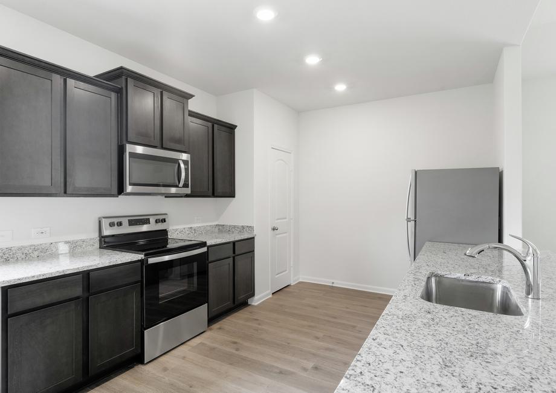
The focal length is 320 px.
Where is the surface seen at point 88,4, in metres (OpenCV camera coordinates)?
(-1.34, -1.36, 2.23)

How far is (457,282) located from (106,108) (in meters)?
2.82

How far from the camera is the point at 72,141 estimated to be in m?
2.36

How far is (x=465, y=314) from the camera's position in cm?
120

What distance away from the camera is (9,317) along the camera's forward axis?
1773 mm

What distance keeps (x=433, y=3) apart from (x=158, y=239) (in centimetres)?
315

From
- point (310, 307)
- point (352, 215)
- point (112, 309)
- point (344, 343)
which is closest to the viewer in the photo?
point (112, 309)

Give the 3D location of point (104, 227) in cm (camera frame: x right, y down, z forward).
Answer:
(-154, 28, 279)

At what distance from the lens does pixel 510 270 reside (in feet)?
6.01

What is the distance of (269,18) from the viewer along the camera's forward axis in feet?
7.84

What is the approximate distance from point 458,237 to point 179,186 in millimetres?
2833

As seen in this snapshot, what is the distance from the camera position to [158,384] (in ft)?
7.45

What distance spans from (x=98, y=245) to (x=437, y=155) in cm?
400

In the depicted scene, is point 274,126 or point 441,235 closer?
point 441,235

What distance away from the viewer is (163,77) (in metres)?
3.51

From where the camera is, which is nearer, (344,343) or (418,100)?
(344,343)

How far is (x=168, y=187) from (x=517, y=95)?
3.30 m

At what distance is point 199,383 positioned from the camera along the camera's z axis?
2303 millimetres

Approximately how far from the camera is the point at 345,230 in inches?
185

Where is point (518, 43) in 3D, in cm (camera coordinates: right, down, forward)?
(212, -135, 279)

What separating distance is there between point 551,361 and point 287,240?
3946 millimetres

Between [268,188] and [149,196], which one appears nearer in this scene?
[149,196]

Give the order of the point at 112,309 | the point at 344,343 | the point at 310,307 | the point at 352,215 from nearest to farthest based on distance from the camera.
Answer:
the point at 112,309, the point at 344,343, the point at 310,307, the point at 352,215
